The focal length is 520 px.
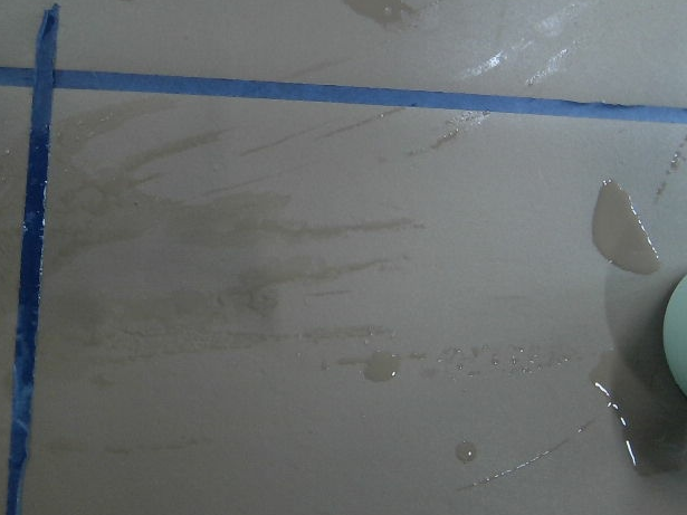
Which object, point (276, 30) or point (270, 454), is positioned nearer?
point (270, 454)

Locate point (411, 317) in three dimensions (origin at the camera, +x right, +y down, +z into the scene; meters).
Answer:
(0.038, 0.033, 0.288)

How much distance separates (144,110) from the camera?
0.919ft

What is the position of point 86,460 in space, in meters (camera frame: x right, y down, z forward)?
(-0.129, 0.102, 0.262)

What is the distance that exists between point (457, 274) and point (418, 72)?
119 millimetres

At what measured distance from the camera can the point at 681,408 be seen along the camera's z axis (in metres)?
0.302

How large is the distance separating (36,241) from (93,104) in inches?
3.07

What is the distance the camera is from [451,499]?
0.282 m

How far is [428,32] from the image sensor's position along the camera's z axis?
303 mm

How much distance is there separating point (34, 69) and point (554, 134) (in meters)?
0.292

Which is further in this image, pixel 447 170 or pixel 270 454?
pixel 447 170

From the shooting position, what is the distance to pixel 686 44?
1.060 ft

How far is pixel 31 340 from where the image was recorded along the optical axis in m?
0.263

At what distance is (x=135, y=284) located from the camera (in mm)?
272

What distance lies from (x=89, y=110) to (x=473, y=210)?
0.216 m

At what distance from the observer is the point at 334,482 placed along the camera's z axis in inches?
10.83

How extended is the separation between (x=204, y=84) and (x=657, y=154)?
10.65 inches

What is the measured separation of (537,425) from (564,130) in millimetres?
172

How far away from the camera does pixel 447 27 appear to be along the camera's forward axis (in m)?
0.305

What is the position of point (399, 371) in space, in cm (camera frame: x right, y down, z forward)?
(3.1, 6.2, 28.5)

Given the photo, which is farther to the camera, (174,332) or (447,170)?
(447,170)
